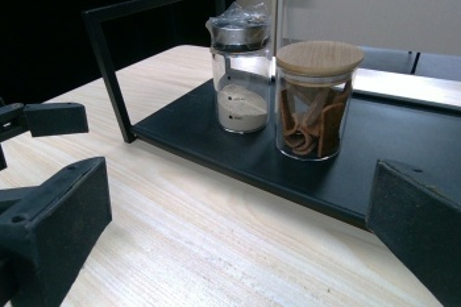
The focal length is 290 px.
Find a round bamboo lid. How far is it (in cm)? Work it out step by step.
Pixel: (306, 58)
Opposite edges: (277, 58), (362, 58)
Apparent span = 362 - 277 = 85 px
Real span ≈ 6.3 cm
Distance = focal length * real span / apparent span = 290 * 6.3 / 85 = 21.5 cm
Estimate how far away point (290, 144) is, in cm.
26.3
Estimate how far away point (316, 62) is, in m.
0.217
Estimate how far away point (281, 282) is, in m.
0.181
